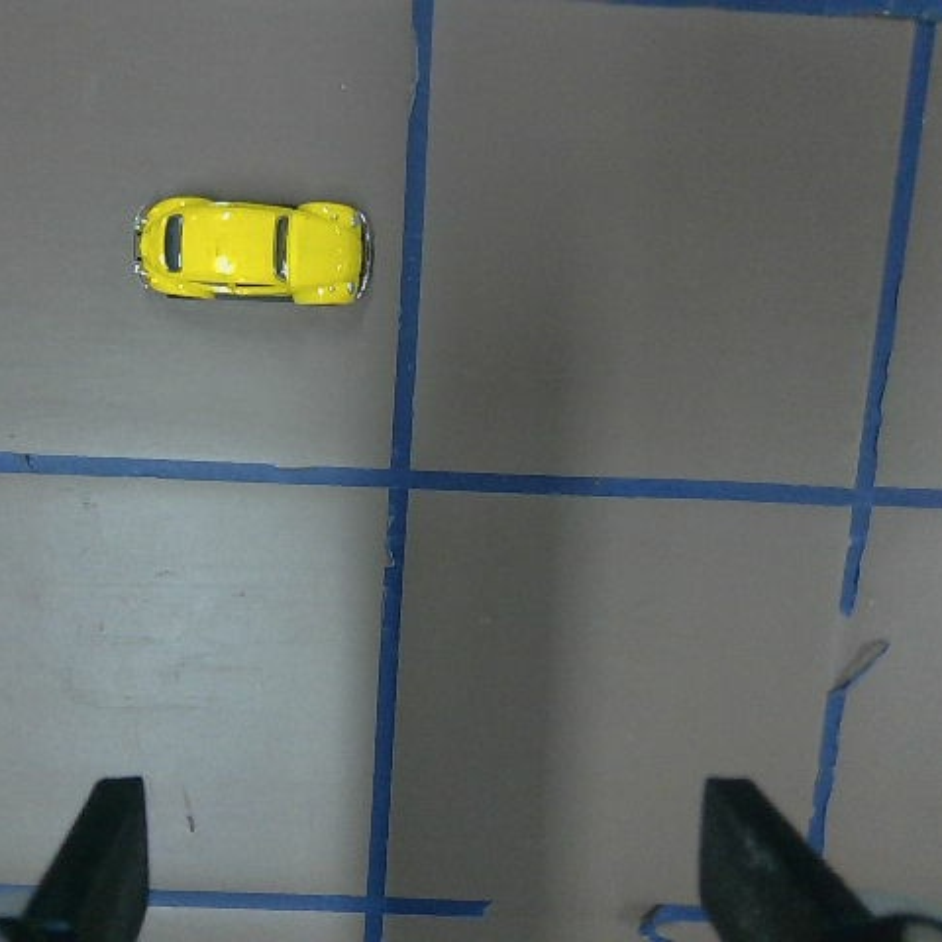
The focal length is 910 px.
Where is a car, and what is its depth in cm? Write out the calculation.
Location: (199, 246)
Edges: (133, 245), (370, 256)
Size in the image = √((370 - 133)² + (256 - 245)²) = 237 px
Actual size ≈ 11.4 cm
Distance from the camera = focal length × actual size / size in the image = 910 × 11.4 / 237 = 43.8 cm
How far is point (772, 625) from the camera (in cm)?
48.3
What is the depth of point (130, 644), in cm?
48.3
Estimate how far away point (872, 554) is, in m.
0.478
